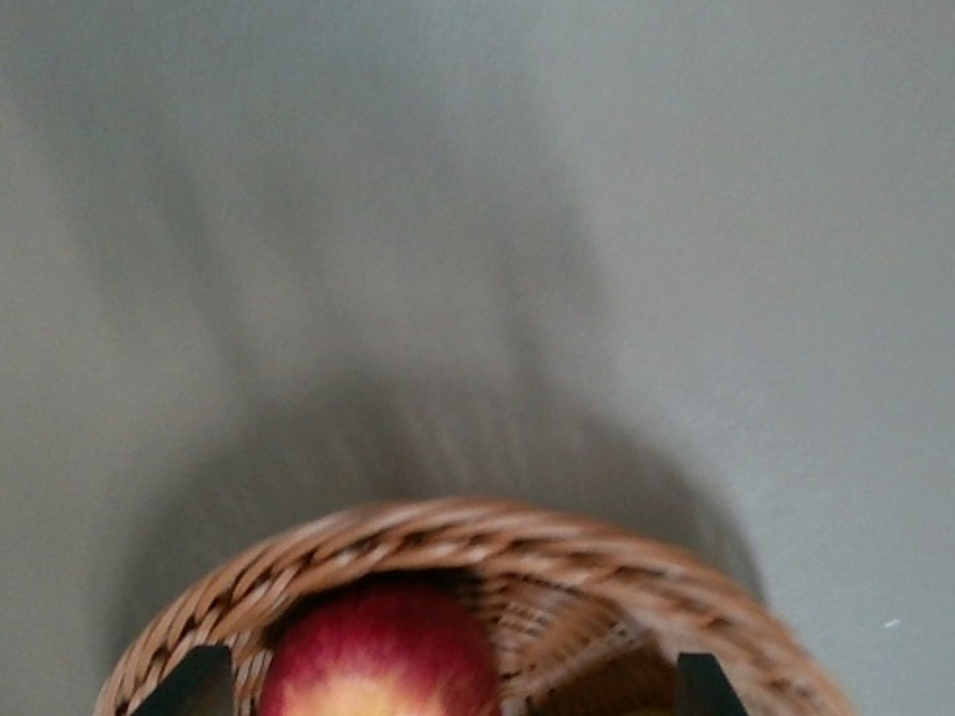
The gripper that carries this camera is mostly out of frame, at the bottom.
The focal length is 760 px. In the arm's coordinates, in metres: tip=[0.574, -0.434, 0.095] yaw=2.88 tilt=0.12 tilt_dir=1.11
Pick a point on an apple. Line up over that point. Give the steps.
Apple: pixel (387, 664)
Where the gripper would land: (473, 575)
Gap right in the picture ≈ -0.020 m
Gap up in the picture ≈ -0.007 m
Picture right, in the arm's axes = (cos(yaw), sin(yaw)) = (cos(2.88), sin(2.88)) = (-0.966, 0.259)
Picture up, in the arm's axes = (-sin(yaw), cos(yaw)) = (-0.259, -0.966)
Move = gap right * picture right + gap up * picture up = -0.020 * (-0.966, 0.259) + (-0.007) * (-0.259, -0.966) = (0.021, 0.002) m
Target = tip + move = (0.574, -0.434) + (0.021, 0.002) = (0.595, -0.432) m
Distance to move = sqrt(0.021^2 + 0.002^2) = 0.021 m
Lined up before moving (within 0.02 m)? 0.021 >= 0.02, so no
